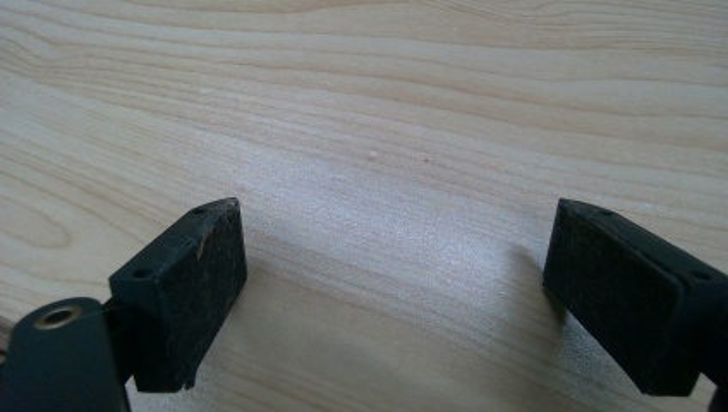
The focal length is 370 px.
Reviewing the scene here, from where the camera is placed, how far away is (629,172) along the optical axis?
0.12 m

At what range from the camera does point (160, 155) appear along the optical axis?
11.9 cm

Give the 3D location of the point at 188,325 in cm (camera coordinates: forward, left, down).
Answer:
(6.5, 3.1, 2.1)

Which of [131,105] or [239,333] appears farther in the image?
[131,105]

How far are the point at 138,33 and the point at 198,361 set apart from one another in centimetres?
13.7

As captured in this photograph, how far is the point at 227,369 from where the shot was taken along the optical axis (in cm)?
9.0

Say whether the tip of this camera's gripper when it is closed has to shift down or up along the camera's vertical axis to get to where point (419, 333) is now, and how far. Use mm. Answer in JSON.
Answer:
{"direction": "down", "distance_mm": 26}

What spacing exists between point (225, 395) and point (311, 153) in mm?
71

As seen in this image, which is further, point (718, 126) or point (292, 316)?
point (718, 126)

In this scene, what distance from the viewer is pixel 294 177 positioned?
0.378 feet

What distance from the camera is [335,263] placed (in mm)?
103

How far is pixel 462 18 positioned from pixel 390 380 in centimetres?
13.6

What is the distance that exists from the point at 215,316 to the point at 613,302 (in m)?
0.08

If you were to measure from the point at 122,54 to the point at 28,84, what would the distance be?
0.03 metres

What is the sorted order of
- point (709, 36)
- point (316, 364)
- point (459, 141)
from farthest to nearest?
point (709, 36)
point (459, 141)
point (316, 364)

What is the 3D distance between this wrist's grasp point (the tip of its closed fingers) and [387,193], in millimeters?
10

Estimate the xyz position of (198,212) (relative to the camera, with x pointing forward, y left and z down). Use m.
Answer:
(0.079, 0.035, 0.001)

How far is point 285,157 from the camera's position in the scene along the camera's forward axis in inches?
4.67

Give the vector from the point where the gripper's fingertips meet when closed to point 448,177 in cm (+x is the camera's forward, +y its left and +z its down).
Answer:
(0.3, -1.8, -1.5)

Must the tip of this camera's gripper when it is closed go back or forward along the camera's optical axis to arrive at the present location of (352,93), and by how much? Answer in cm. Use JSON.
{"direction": "forward", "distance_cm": 1.8}

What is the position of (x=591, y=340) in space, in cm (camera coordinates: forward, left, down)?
(9.3, -5.7, 3.4)

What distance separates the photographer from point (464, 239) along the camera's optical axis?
106 mm

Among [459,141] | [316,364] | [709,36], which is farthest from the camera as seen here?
[709,36]

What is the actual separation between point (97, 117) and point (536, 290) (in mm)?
149

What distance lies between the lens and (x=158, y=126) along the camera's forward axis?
12.4cm

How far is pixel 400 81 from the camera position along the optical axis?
0.437 feet
